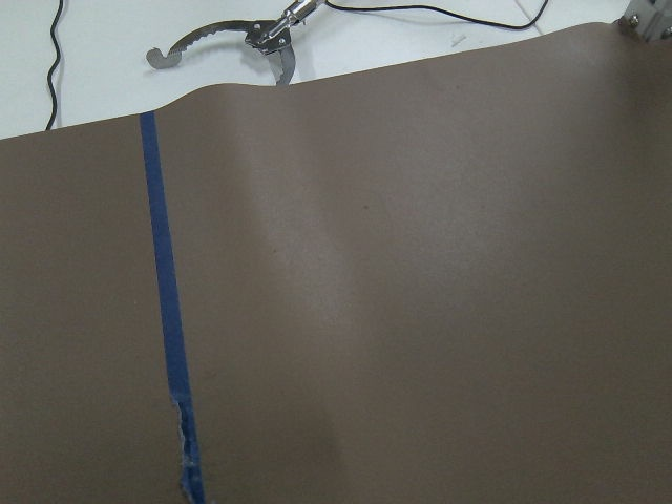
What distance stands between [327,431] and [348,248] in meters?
0.101

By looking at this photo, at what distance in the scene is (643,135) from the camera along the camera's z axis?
1.069 ft

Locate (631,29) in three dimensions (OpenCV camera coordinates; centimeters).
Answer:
(22.5, -17.2, 37.1)

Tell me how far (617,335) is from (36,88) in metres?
0.556

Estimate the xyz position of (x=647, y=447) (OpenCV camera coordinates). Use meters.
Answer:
(0.145, 0.090, 0.227)

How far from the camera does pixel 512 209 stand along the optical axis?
0.969ft

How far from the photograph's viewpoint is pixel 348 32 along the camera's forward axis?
546 millimetres

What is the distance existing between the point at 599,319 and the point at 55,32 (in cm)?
60.3

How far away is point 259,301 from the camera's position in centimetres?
26.4

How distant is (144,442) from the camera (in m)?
0.229

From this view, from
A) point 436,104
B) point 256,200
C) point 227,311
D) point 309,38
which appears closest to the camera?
point 227,311

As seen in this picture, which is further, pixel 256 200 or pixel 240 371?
pixel 256 200

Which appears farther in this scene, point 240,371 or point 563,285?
point 563,285

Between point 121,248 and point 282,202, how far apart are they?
0.318 feet

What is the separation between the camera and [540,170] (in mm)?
310

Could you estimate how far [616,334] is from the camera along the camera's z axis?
255 mm

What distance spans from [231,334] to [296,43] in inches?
15.37

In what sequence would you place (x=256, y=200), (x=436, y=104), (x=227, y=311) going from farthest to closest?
(x=436, y=104) → (x=256, y=200) → (x=227, y=311)

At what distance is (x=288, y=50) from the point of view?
50.4 centimetres

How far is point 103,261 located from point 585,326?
0.874 ft

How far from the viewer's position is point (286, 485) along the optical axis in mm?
219

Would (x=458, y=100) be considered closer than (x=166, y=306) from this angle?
No

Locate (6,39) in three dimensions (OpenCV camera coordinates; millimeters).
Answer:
(-363, -238, 534)
